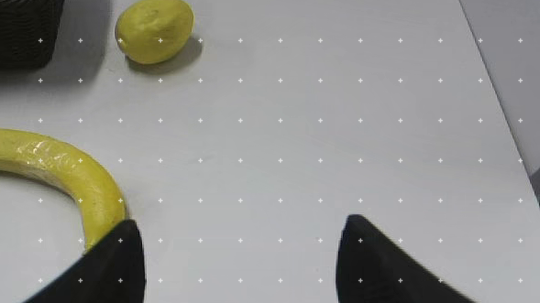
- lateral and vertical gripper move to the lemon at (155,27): left 0.085 m; up 0.006 m
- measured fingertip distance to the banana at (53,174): 0.296 m
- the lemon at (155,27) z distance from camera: 0.469 m
